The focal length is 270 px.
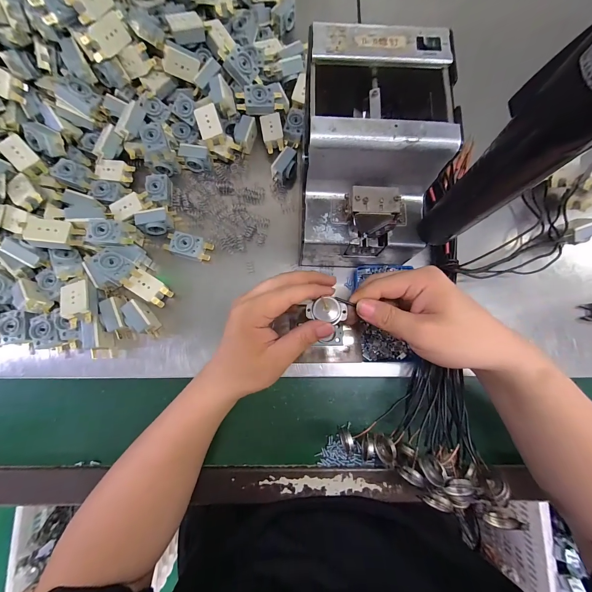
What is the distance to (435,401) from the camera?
29.0cm

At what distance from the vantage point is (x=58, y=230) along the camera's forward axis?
0.293 metres

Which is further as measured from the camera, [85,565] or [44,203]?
[44,203]

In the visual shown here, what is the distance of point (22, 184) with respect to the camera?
305mm

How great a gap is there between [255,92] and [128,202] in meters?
0.209

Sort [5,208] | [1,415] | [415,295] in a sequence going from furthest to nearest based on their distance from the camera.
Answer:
[1,415]
[5,208]
[415,295]

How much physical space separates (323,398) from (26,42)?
0.538 metres

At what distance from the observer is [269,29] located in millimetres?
382

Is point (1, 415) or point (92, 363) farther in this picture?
point (1, 415)

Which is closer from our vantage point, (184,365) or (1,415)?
(184,365)

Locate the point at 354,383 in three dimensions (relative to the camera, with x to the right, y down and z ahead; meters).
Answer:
(0.073, 0.109, 0.333)

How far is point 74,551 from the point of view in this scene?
23.2 cm

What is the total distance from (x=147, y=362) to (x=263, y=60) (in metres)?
0.416

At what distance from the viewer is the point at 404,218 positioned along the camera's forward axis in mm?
266

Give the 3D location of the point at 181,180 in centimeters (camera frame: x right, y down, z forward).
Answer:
(-15.3, -15.5, 36.0)

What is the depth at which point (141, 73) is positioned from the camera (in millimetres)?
333

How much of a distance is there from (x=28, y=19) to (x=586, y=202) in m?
0.671

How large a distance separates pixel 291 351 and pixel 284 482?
0.599 feet

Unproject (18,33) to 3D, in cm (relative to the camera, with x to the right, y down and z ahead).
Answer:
(-30.8, -29.1, 29.8)

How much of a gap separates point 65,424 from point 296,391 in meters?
0.442

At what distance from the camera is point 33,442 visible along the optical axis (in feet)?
1.447

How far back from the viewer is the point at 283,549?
259 mm

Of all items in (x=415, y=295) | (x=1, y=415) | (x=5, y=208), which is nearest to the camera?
(x=415, y=295)
